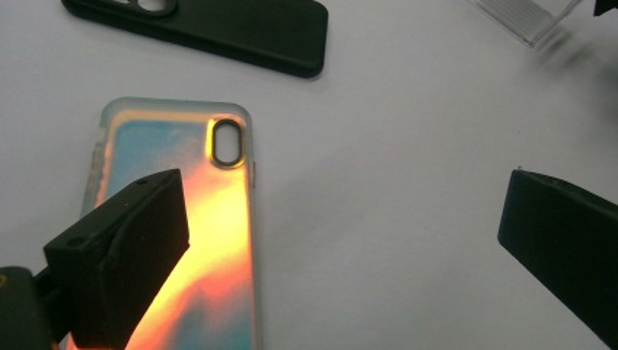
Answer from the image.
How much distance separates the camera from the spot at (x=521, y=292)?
Roughly 18.3 cm
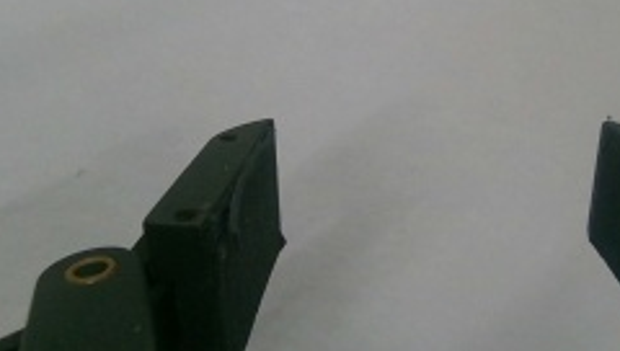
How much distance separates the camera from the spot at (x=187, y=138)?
Roughly 15.7 cm
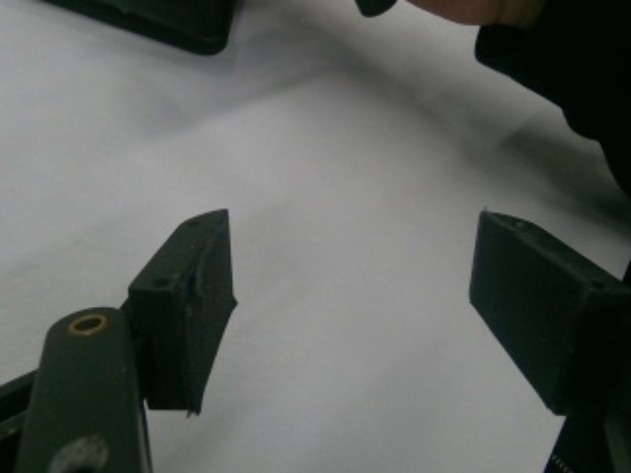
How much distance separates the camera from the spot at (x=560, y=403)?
Roughly 7.8 cm
